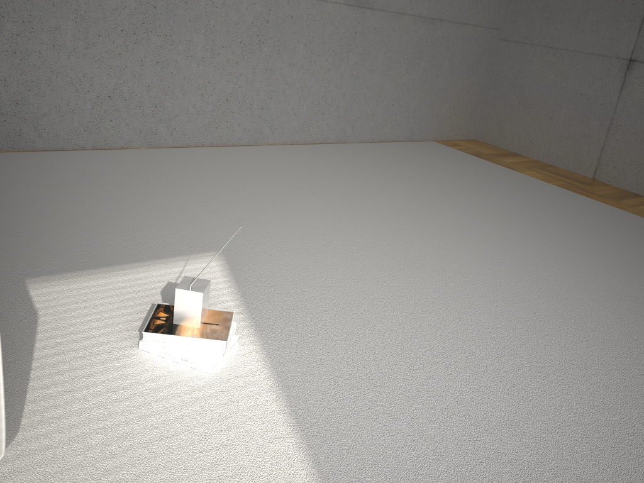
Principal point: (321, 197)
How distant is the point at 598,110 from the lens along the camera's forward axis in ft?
16.7

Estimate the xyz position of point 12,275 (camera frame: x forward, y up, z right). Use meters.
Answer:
(2.12, -0.30, -1.18)

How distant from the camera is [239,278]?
235cm

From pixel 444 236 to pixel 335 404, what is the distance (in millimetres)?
1677

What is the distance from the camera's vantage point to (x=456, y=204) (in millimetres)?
3799

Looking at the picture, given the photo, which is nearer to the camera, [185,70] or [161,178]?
[161,178]

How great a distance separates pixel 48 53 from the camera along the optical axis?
3442mm

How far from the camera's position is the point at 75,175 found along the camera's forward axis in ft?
10.7

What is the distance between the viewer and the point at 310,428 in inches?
62.2

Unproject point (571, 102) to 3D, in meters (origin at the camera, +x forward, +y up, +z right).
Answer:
(5.28, 0.90, 2.37)

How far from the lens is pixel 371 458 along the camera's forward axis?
1508 mm

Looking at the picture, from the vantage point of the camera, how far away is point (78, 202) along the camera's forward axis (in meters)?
2.89

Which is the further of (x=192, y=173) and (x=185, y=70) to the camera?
(x=185, y=70)

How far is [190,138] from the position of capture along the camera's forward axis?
4.19 metres

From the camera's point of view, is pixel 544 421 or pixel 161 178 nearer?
pixel 544 421

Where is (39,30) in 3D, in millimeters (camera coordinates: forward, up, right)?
(3371, 1010, -1714)

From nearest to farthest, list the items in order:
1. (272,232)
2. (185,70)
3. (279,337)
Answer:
1. (279,337)
2. (272,232)
3. (185,70)

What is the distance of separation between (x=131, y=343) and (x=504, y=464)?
3.94 feet

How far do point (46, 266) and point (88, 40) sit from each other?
189cm

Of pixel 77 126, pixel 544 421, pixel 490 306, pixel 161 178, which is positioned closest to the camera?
pixel 544 421

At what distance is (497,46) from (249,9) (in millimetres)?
2980

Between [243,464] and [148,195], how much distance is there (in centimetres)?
200

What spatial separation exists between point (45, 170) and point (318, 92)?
7.51ft
